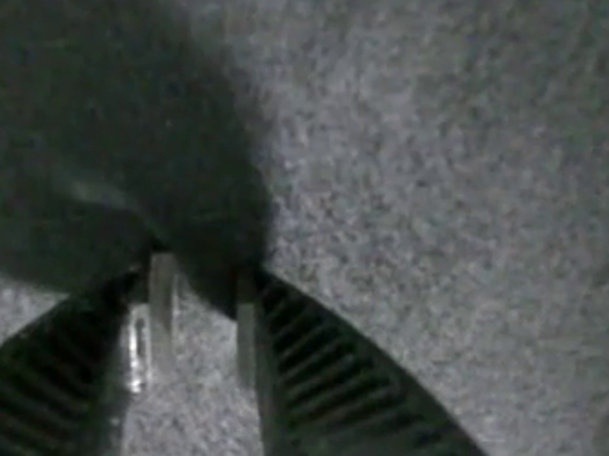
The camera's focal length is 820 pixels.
### What depth does the camera see the spot at pixel (466, 322) at? Tell me briefly.
I'd say 13 centimeters.

### What depth does the camera see the spot at pixel (535, 89) at? Tell me briefly.
I'd say 11 centimeters.

### What depth does the camera see the spot at pixel (580, 129) at? Tell me briefly.
I'd say 11 centimeters.

